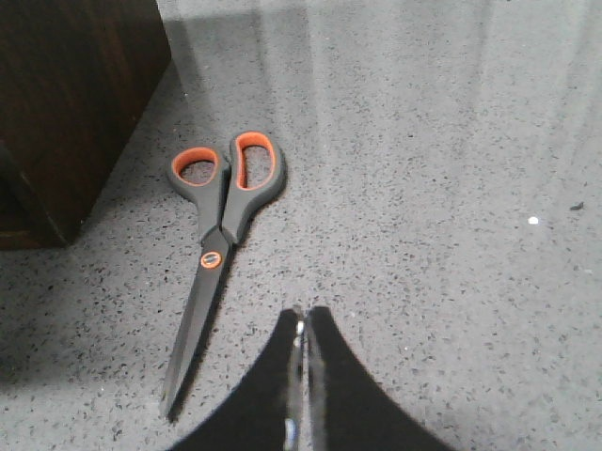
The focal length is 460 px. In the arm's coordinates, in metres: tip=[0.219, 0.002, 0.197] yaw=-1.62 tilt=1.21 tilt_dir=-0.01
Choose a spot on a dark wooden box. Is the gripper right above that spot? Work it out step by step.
Dark wooden box: pixel (85, 63)
Where the gripper would land: below the image
Gap right in the image ≈ -0.136 m
Gap up in the image ≈ 0.220 m
Image right, in the arm's axes = (cos(yaw), sin(yaw)) = (cos(-1.62), sin(-1.62)) = (-0.049, -0.999)
Image up, in the arm's axes = (-sin(yaw), cos(yaw)) = (0.999, -0.049)
Move = gap right × image right + gap up × image up = -0.136 × (-0.049, -0.999) + 0.220 × (0.999, -0.049) = (0.226, 0.125) m
Target = tip + move = (0.219, 0.002) + (0.226, 0.125) = (0.445, 0.127) m
Length of the move = √(0.226² + 0.125²) = 0.258 m
Lined up (within 0.02 m)? 0.258 ≥ 0.02, so no
